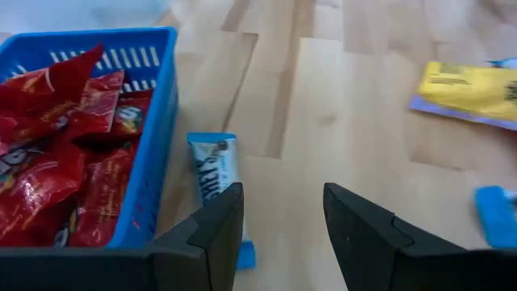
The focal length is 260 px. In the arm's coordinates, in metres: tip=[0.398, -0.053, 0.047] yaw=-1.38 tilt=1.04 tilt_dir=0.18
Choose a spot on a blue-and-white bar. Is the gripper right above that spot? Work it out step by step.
Blue-and-white bar: pixel (216, 175)
Going straight down, the gripper lands at: (277, 238)
Error right in the picture ≈ -0.036 m
Error up in the picture ≈ 0.033 m
Picture right, in the arm's axes = (cos(yaw), sin(yaw)) = (cos(-1.38), sin(-1.38)) = (0.190, -0.982)
Picture up, in the arm's axes = (-sin(yaw), cos(yaw)) = (0.982, 0.190)
Move = error right * picture right + error up * picture up = -0.036 * (0.190, -0.982) + 0.033 * (0.982, 0.190) = (0.026, 0.042) m
New position = tip + move = (0.398, -0.053) + (0.026, 0.042) = (0.424, -0.011) m
Distance to move = sqrt(0.026^2 + 0.042^2) = 0.049 m
Lined up (within 0.02 m)? 0.049 >= 0.02, so no
